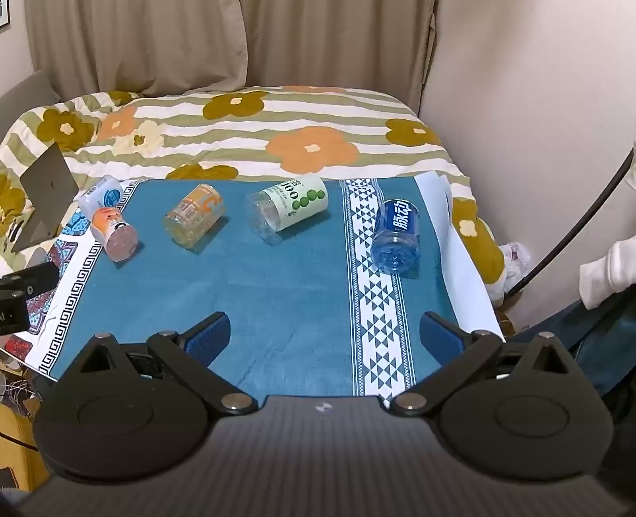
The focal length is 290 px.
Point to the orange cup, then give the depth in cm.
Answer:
(195, 220), 37.5 cm

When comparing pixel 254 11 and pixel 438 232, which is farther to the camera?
pixel 254 11

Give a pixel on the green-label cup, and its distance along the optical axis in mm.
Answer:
(287, 210), 396 mm

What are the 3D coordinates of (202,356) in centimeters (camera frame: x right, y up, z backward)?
(-4.5, -4.2, -9.9)

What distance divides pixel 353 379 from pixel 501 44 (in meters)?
1.077

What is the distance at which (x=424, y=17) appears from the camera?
105.5 cm

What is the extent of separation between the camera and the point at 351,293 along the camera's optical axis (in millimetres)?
371

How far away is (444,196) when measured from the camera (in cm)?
45.4

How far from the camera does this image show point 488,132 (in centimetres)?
88.2

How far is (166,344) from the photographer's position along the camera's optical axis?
7.8cm

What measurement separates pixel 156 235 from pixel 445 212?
0.444 m

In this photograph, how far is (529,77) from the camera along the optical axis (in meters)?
0.619

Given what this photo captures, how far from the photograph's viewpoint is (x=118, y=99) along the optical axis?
3.890ft

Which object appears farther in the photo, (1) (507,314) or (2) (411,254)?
(1) (507,314)

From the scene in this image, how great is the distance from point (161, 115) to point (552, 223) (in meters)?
1.470

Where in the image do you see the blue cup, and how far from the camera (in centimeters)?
[395,236], 35.8 centimeters

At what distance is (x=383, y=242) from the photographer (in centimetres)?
36.2

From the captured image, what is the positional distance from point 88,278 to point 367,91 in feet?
4.542

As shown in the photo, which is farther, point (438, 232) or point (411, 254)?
point (438, 232)

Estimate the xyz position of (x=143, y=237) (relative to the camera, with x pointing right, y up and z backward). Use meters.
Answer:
(-0.282, 0.011, -0.408)
